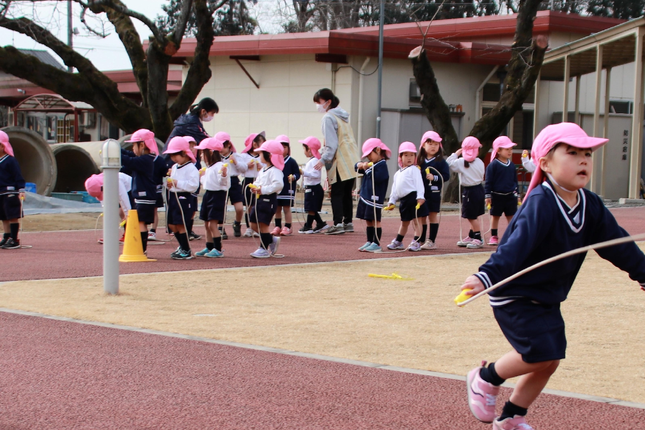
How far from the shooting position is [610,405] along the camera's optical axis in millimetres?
4741

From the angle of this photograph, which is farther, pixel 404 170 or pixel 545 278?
pixel 404 170

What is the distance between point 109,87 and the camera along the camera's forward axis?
21.2m

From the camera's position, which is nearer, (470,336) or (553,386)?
(553,386)

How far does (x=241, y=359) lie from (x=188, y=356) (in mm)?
359

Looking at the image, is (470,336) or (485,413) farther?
(470,336)

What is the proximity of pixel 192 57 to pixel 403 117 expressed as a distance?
6.29m

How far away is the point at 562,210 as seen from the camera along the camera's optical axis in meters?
4.15

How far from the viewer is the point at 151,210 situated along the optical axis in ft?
41.9

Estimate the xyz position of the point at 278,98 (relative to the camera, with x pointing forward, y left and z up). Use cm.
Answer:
(2684, 128, 338)

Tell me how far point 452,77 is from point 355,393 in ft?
78.5

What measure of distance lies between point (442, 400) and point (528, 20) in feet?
66.4

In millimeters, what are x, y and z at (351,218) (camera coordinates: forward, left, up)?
(16473, -513, -56)

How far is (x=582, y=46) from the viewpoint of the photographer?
23474 mm

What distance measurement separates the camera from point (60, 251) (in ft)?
42.1

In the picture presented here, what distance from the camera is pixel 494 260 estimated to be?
4.06 metres

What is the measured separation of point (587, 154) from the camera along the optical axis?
4.23 meters

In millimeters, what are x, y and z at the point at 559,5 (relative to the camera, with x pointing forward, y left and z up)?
(44521, -11337, 9988)

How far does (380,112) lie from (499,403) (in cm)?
2147

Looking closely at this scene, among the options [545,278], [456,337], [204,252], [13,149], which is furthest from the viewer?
[13,149]

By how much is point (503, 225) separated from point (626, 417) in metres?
11.6

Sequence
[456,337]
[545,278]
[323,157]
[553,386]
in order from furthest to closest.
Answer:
[323,157] → [456,337] → [553,386] → [545,278]

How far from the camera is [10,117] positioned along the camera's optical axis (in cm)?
4795
